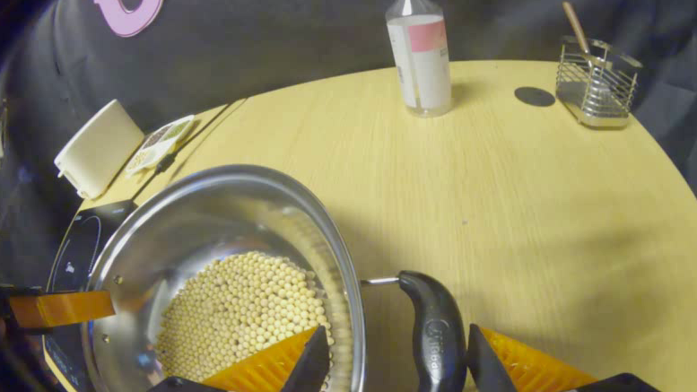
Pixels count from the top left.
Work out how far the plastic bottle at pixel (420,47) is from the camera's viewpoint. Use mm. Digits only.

250

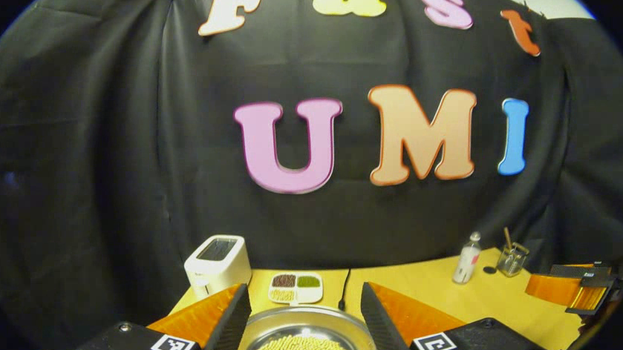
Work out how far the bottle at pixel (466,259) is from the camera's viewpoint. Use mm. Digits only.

515

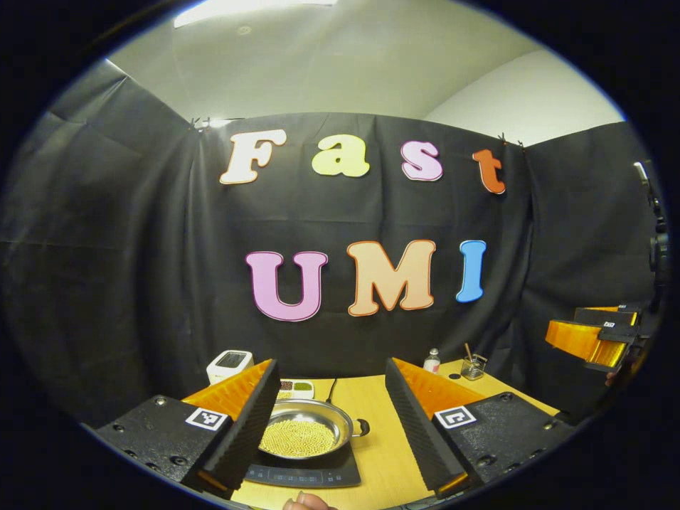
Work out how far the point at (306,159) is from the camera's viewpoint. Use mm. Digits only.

819

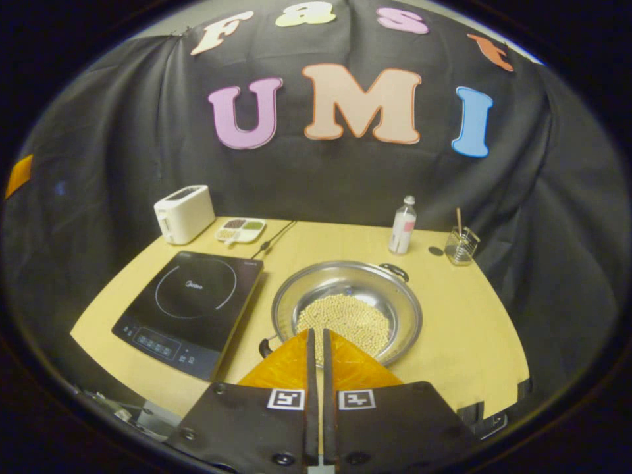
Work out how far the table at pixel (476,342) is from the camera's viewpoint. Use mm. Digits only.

307

